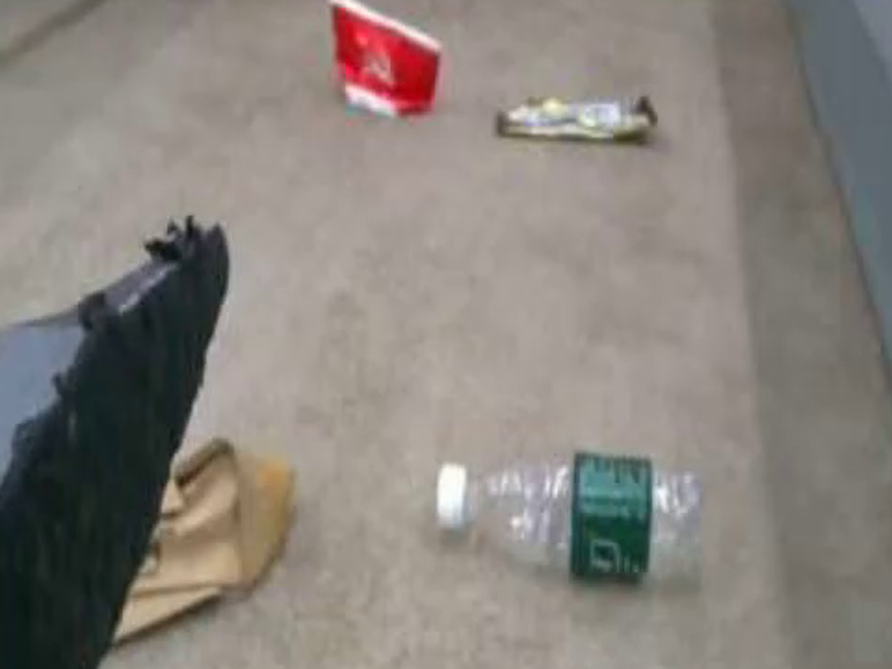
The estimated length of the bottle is 0.17 metres.
